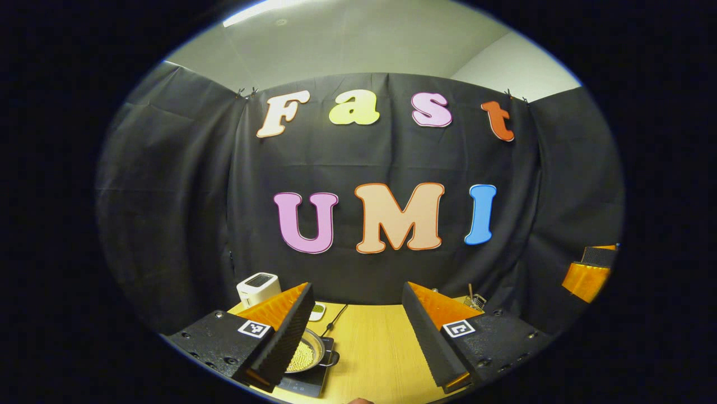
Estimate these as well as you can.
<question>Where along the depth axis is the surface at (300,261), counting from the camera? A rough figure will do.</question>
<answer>70 centimeters.</answer>
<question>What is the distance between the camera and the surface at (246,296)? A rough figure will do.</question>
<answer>50 centimeters.</answer>
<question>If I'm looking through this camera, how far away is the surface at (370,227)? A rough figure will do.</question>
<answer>65 centimeters.</answer>
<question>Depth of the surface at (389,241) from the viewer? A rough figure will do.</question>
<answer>64 centimeters.</answer>
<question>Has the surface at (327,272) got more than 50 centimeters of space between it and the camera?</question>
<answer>Yes.</answer>
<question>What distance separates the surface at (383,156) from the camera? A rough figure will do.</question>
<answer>64 centimeters.</answer>
